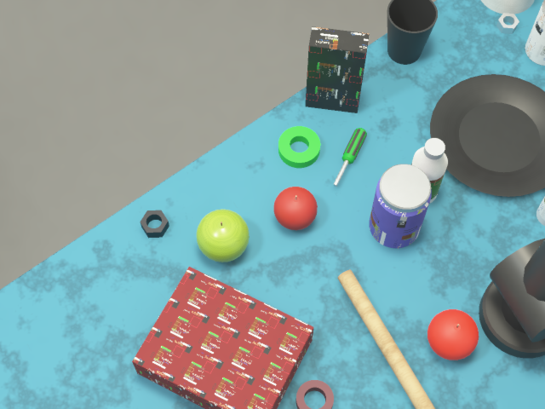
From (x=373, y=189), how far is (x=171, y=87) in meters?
1.27

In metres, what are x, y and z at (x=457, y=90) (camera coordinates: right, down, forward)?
(0.315, -0.193, 1.582)

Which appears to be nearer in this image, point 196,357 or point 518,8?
point 196,357

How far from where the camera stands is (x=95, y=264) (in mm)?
1454

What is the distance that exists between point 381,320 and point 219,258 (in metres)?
0.26

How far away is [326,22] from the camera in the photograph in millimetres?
2761

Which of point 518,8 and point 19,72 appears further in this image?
point 19,72

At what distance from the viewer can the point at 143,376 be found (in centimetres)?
137.0

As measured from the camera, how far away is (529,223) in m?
1.49

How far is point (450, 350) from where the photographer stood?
133.8 centimetres

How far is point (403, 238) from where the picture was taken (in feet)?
4.68

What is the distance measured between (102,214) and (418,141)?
45.92 inches

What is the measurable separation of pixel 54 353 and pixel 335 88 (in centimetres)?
60.7

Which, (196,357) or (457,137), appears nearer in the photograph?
(196,357)

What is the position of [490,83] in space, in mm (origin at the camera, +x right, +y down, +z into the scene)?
(372, -206, 1590)

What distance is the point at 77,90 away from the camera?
8.704 ft

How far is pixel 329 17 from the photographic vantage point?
109.02 inches

